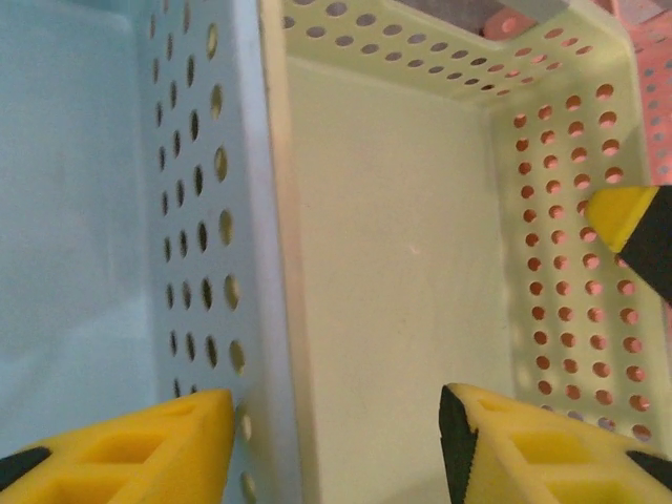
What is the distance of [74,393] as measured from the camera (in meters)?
0.133

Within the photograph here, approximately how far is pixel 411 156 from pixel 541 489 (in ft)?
0.636

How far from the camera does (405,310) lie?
21.7 cm

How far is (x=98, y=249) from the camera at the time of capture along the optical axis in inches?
5.51

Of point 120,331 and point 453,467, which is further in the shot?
point 120,331

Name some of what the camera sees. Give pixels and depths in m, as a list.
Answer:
- blue basket (201,210): 0.110 m
- yellow basket (399,264): 0.216 m

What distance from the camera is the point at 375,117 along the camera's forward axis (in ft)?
0.706

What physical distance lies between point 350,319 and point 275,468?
0.115 m

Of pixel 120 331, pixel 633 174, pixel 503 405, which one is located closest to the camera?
pixel 503 405

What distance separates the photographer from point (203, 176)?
10.9 centimetres

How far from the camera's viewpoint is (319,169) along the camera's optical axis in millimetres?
191

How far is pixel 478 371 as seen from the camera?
0.819 ft

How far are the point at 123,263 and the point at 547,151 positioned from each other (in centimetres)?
23.4

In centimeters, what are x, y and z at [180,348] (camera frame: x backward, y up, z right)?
(-12.8, -3.0, -4.7)

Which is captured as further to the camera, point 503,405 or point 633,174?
point 633,174

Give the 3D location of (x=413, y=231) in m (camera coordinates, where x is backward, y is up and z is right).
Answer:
(-0.223, 0.012, 0.044)

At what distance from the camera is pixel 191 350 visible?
0.406 feet
